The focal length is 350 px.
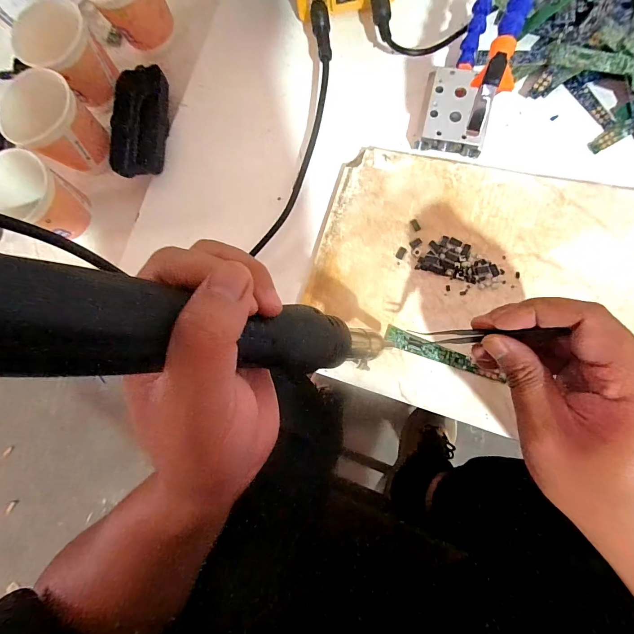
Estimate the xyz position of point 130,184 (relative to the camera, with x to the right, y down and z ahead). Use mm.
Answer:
(-201, -143, 373)

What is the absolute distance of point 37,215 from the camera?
11.67 inches

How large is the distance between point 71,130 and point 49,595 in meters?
0.376

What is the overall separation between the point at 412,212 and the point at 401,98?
120 millimetres

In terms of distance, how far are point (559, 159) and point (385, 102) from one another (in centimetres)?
16.6

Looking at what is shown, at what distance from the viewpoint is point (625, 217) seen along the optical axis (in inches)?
11.14

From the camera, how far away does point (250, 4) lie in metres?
0.362

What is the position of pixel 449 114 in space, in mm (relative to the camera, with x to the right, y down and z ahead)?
(115, -175, 299)

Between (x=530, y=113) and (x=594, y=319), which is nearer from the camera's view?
(x=594, y=319)

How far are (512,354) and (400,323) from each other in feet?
0.345

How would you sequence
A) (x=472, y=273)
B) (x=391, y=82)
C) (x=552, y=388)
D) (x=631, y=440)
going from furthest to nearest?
(x=391, y=82) → (x=472, y=273) → (x=552, y=388) → (x=631, y=440)

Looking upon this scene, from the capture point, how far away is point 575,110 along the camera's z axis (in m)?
0.309

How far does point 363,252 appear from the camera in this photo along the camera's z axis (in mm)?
307

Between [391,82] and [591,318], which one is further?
[391,82]

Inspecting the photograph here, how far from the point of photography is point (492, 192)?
0.989ft

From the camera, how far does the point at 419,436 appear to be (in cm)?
69.2

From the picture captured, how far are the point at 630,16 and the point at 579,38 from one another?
3.9 cm

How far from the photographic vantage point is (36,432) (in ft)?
3.586

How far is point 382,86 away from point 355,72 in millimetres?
31

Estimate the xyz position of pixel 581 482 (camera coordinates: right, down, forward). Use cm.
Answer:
(12.9, 8.1, 16.9)

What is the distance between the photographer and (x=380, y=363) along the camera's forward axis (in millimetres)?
293

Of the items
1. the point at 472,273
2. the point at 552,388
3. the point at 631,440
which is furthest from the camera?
the point at 472,273

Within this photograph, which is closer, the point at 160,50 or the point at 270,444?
the point at 270,444
